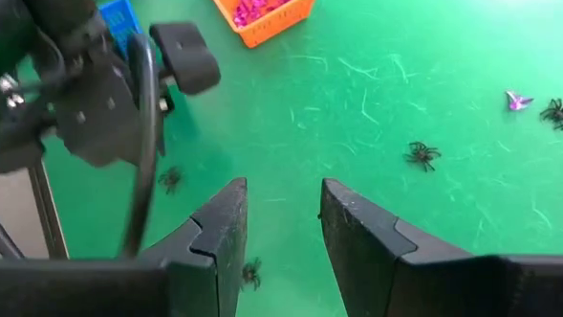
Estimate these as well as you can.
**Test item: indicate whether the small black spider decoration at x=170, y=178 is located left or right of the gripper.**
left

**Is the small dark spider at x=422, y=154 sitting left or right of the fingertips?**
right

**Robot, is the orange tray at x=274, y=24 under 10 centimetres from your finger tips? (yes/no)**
no

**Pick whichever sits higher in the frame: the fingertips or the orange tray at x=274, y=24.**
the orange tray at x=274, y=24

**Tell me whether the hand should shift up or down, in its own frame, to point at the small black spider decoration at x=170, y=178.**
down

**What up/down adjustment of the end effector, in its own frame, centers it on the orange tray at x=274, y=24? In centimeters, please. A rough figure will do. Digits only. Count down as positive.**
-6

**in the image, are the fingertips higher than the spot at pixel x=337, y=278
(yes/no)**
yes

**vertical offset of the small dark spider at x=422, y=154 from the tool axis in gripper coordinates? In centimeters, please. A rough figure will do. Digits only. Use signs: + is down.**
7

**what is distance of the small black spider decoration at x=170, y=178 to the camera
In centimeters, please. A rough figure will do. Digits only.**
36

